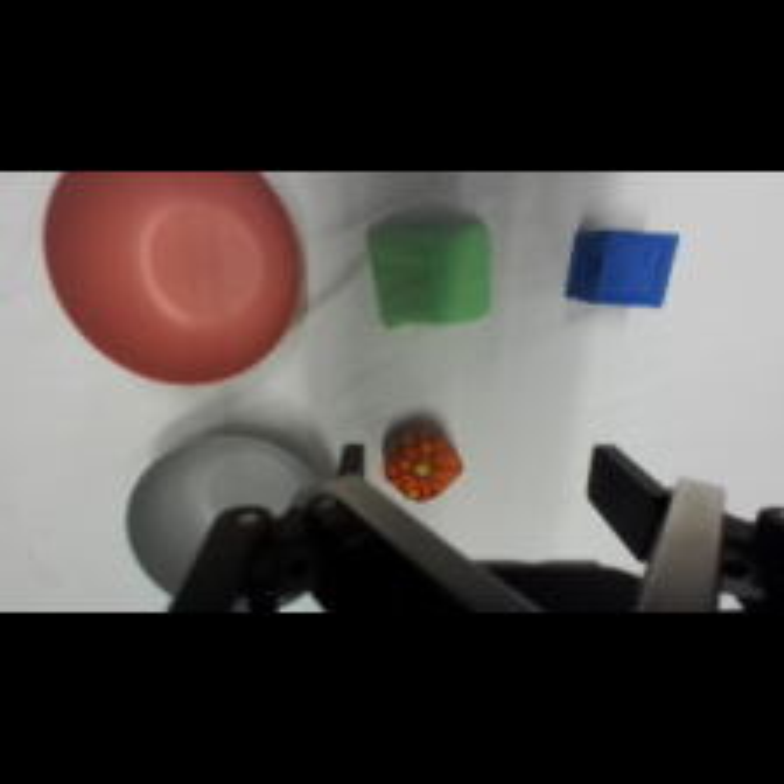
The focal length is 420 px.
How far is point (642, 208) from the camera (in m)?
0.36
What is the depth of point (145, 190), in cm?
31.6
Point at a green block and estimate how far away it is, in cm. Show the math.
Location: (435, 271)
Endpoints: (375, 281), (489, 265)
Size in the image = √((489 - 375)² + (281 - 265)²) = 115 px
Real size ≈ 9.4 cm
Distance from the camera = focal length × real size / size in the image = 420 × 9.4 / 115 = 34.3 cm
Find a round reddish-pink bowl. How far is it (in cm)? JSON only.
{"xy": [173, 274], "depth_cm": 34.8}
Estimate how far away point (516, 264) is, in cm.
36.5
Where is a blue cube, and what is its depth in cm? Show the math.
Location: (607, 267)
Endpoints: (619, 302), (625, 232)
Size in the image = √((625 - 619)² + (302 - 232)²) = 70 px
Real size ≈ 5.0 cm
Distance from the camera = focal length × real size / size in the image = 420 × 5.0 / 70 = 30.0 cm
